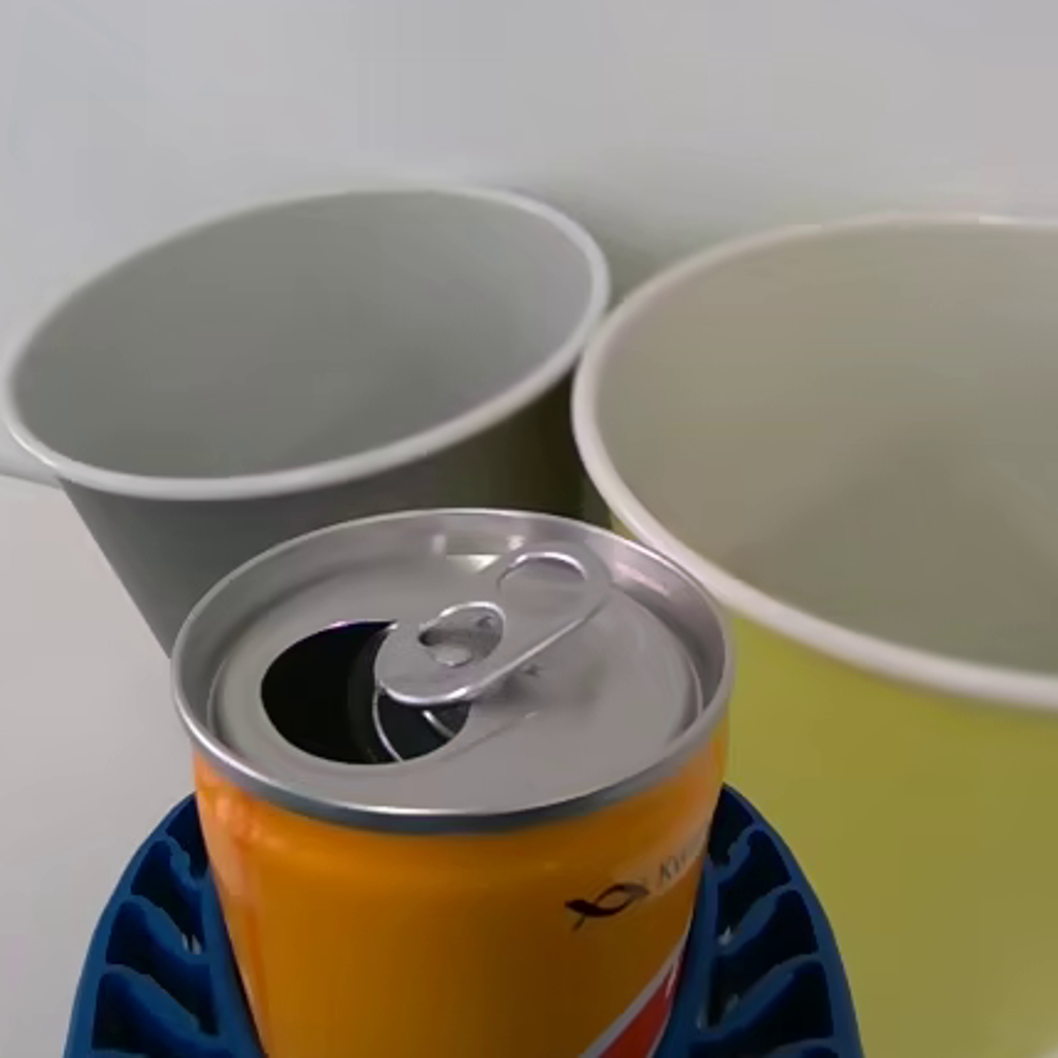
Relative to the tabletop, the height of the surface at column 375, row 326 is 170 mm.
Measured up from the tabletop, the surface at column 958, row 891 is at 141 mm.
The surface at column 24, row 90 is 265 mm above the tabletop.
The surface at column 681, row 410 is 187 mm above the tabletop.
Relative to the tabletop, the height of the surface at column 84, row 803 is 0 mm.
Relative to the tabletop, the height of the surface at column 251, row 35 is 286 mm.
